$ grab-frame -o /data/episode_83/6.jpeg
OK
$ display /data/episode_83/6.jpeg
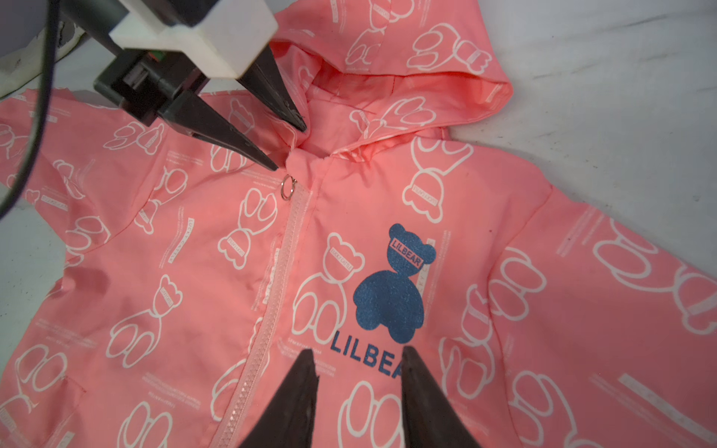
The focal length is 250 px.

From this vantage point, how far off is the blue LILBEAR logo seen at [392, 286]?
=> Approx. 6.8 inches
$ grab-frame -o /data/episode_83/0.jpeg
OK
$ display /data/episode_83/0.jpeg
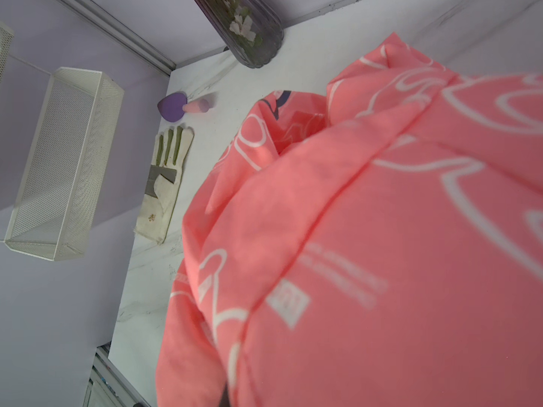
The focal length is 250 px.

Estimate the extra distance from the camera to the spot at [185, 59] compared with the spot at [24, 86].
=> Approx. 7.4 inches
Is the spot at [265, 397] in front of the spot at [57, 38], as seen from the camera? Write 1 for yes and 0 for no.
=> 1
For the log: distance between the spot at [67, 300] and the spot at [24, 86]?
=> Approx. 16.9 inches
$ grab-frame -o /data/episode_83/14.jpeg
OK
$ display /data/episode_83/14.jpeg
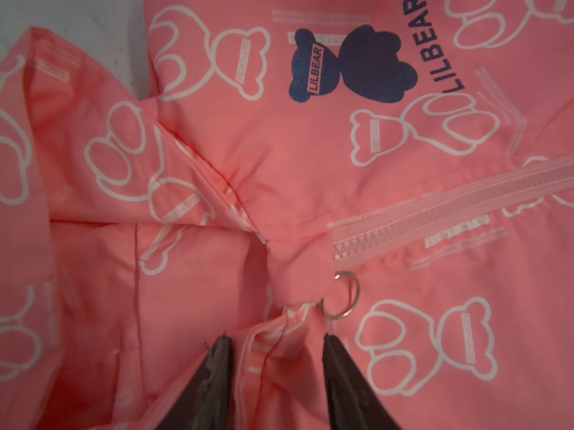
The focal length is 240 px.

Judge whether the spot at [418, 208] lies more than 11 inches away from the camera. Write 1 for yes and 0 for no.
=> 0
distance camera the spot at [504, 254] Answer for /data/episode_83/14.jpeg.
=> Approx. 4.4 inches
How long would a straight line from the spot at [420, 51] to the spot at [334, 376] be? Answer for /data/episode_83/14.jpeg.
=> Approx. 6.3 inches
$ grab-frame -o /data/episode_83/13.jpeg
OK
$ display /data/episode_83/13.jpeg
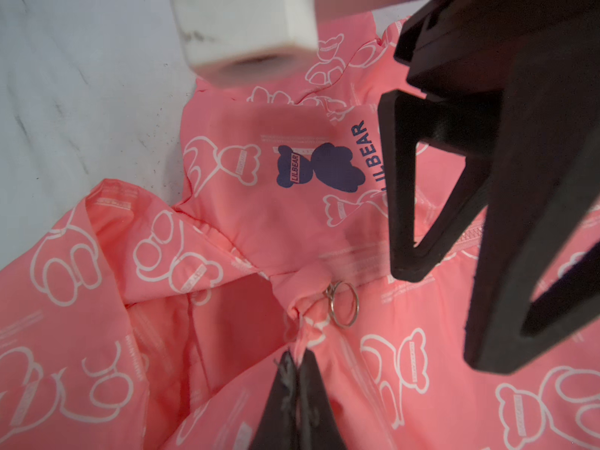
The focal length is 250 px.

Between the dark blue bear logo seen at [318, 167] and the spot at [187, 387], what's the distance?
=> Approx. 6.6 inches
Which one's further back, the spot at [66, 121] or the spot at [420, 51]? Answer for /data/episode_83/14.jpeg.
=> The spot at [420, 51]
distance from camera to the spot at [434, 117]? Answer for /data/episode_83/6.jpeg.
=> Approx. 7.6 inches
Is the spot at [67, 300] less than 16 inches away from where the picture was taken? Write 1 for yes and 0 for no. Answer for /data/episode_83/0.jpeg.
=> 0
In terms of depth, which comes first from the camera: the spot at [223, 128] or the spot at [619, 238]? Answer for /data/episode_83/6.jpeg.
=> The spot at [619, 238]
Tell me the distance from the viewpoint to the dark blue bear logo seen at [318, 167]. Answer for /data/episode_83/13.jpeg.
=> Approx. 8.0 inches
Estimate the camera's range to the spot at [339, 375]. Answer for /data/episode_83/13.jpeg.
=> Approx. 4.1 inches
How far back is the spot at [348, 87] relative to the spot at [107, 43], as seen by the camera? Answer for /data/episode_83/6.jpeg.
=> Approx. 3.5 inches
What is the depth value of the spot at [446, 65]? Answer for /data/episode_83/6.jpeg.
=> Approx. 7.6 inches
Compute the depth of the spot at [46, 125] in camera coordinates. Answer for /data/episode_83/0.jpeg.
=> Approx. 19.0 inches
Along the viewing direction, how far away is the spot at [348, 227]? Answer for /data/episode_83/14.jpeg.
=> Approx. 4.4 inches
